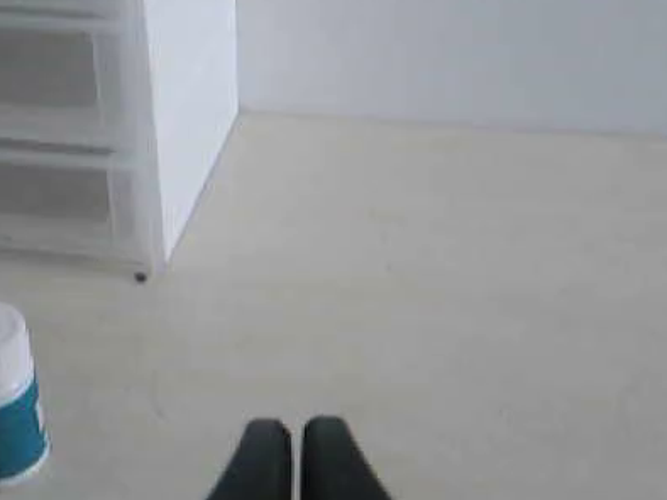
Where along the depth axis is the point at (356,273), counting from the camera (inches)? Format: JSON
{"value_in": 19.4}

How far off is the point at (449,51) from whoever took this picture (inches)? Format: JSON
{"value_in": 25.3}

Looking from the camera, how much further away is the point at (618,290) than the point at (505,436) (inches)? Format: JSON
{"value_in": 4.1}

